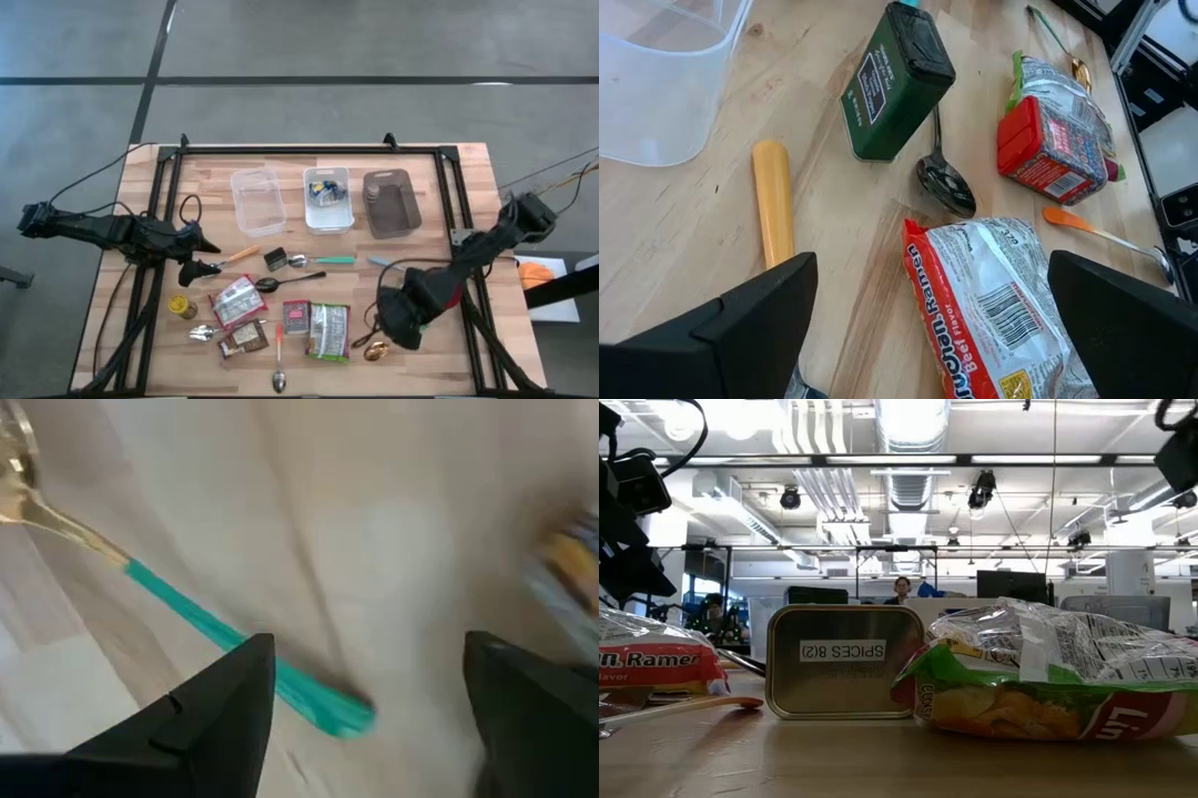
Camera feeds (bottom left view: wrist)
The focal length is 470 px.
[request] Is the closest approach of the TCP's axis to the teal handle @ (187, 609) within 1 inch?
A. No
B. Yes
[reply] A.
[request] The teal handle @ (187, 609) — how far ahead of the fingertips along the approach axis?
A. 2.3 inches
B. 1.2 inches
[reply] A.
